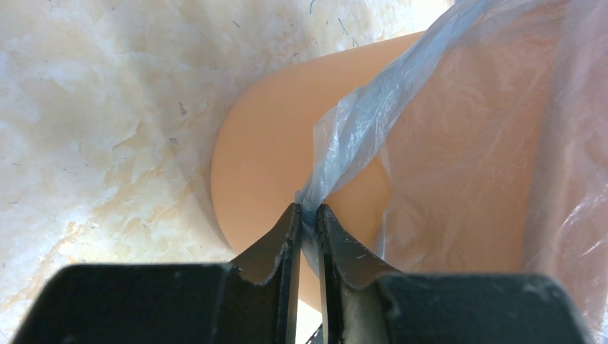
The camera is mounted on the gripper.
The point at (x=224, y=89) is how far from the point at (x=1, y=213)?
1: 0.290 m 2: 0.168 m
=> 2
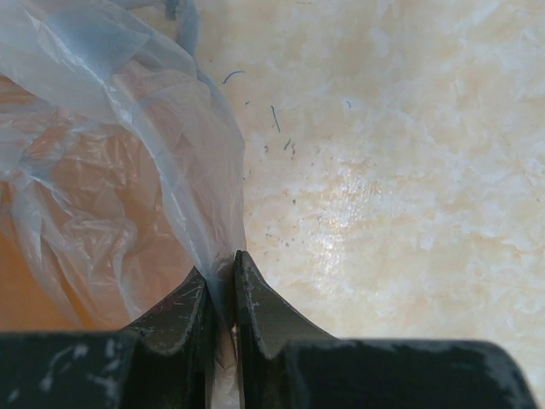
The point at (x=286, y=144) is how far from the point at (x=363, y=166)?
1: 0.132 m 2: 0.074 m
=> 2
